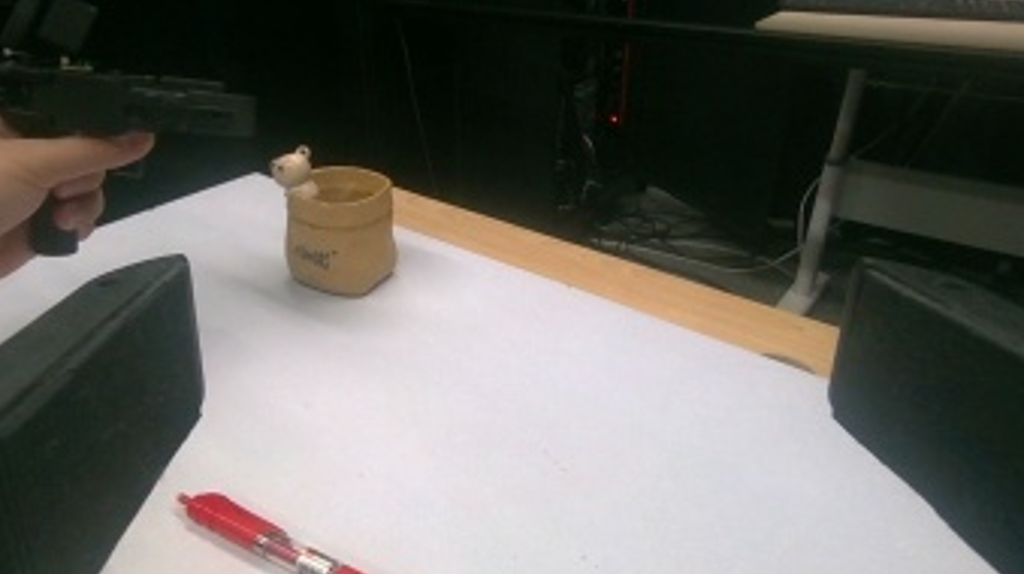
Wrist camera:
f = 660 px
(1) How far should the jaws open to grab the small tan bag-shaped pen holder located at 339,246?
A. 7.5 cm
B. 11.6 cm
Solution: A. 7.5 cm
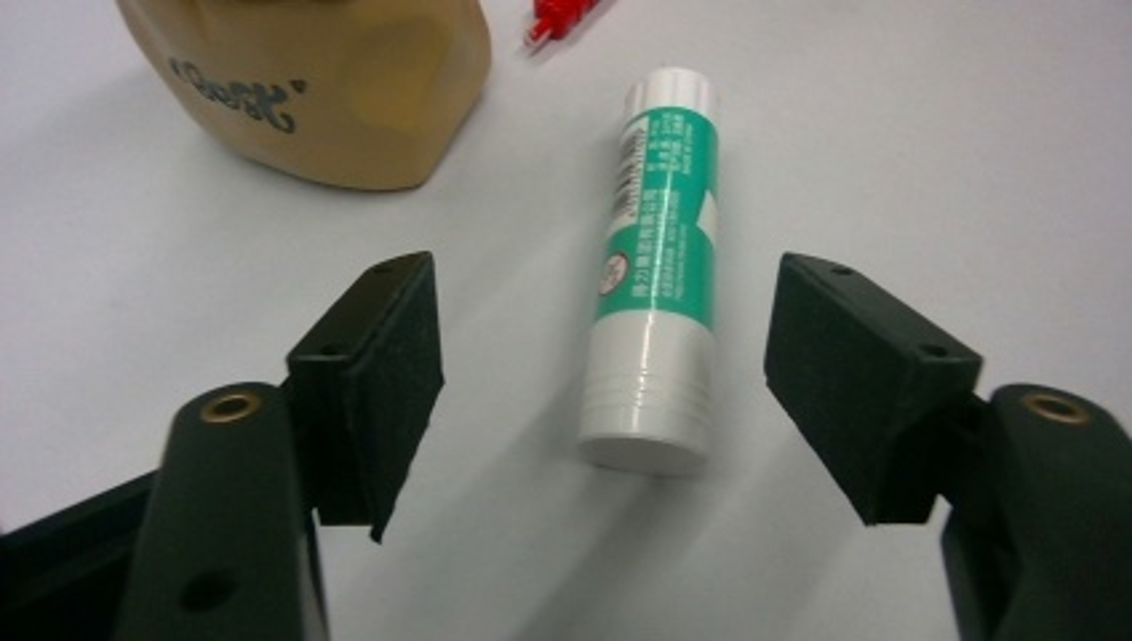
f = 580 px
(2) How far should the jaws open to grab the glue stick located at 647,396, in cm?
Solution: 2.2 cm
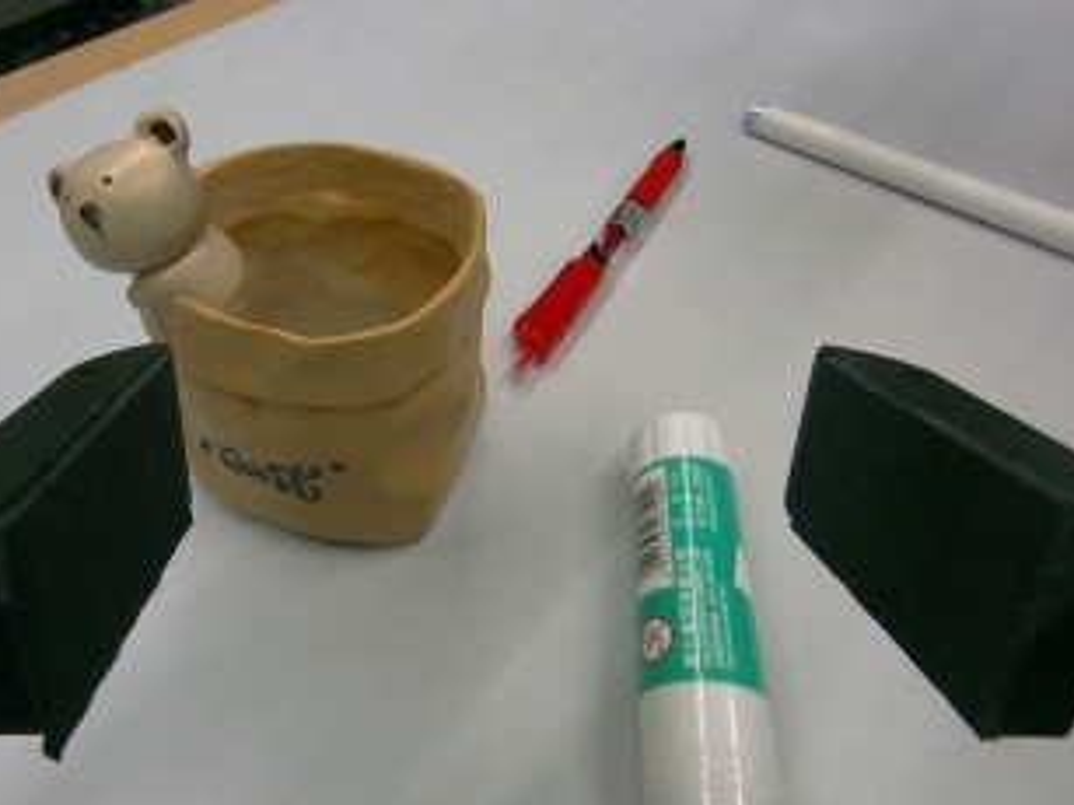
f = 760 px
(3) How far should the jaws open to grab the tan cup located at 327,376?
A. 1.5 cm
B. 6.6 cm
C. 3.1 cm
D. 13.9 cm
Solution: B. 6.6 cm
